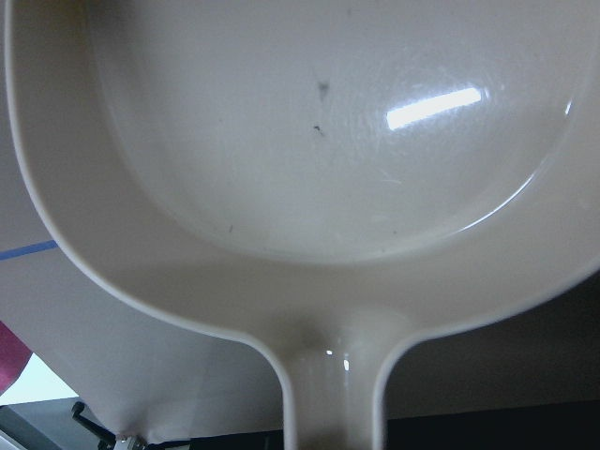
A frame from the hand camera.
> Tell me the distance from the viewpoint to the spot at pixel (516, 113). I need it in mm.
169
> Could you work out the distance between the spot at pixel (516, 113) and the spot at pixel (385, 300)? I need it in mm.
88
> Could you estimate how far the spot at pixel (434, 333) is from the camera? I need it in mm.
143
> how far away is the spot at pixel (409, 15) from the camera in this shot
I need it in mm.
162
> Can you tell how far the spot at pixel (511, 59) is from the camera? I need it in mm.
164
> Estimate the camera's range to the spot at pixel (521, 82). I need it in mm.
166
